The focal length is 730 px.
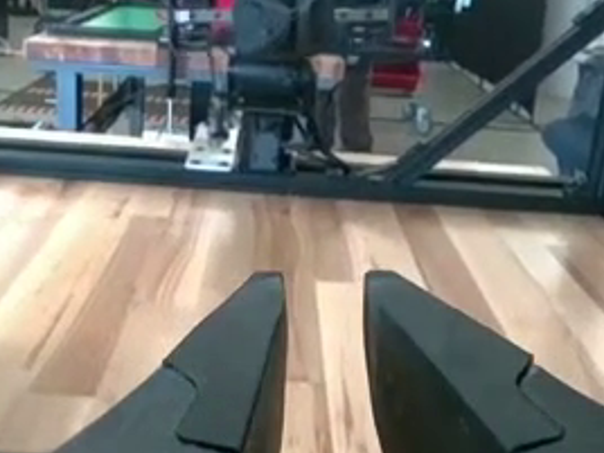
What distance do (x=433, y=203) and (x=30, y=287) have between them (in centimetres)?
42.3

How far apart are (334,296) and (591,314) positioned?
195mm

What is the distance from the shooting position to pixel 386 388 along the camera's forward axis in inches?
3.68

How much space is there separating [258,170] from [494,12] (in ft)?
14.512

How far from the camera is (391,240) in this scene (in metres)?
0.676

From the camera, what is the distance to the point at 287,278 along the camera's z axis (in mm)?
579

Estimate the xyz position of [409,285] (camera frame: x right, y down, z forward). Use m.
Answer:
(0.014, 0.008, 0.102)

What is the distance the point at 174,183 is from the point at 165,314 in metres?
0.278

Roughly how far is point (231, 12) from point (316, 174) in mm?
261

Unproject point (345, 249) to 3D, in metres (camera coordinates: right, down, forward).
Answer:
(0.037, 0.019, 0.644)

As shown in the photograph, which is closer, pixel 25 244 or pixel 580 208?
pixel 25 244

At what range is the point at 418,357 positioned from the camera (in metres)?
0.081

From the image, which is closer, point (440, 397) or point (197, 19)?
point (440, 397)

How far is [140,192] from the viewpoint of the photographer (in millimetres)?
737

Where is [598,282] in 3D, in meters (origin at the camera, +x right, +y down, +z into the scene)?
(0.246, 0.046, 0.623)

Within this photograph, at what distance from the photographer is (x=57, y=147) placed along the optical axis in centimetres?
80.3

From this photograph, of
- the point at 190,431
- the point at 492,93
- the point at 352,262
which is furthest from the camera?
the point at 492,93

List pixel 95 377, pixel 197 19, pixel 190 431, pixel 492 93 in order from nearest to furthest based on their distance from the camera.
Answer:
pixel 190 431
pixel 95 377
pixel 197 19
pixel 492 93

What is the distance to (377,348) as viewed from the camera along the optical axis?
9.6 cm

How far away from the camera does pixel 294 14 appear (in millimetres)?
548

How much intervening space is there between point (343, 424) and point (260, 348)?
34.7cm

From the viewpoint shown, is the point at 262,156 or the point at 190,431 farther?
the point at 262,156

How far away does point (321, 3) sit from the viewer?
1.838ft
